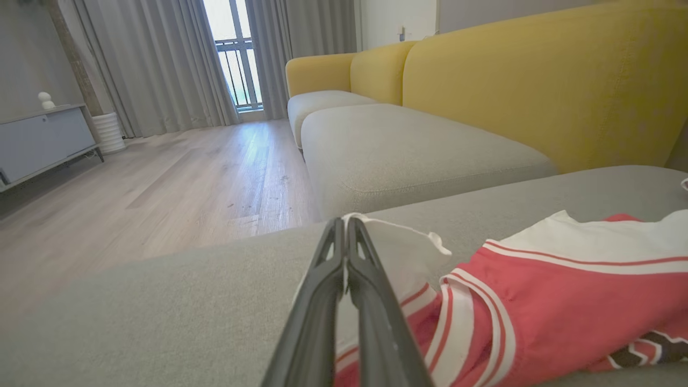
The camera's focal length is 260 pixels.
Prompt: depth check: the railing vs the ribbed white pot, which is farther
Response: Looks like the railing.

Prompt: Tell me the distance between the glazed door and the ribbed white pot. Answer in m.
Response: roughly 1.8 m

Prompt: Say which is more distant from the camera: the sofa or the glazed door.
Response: That would be the glazed door.

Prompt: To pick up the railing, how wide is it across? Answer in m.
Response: About 0.4 m, judging by the image.

